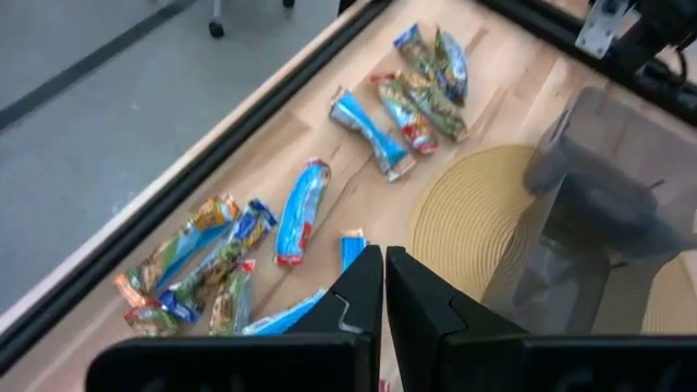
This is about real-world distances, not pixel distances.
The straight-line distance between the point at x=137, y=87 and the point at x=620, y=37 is 1.547 metres.
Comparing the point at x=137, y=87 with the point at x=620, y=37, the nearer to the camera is the point at x=620, y=37.
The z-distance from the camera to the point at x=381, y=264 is 0.090 metres.
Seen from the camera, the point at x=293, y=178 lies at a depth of 0.412 metres.
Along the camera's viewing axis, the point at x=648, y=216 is 0.376 metres out.
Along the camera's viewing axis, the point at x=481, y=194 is 0.443 metres out.
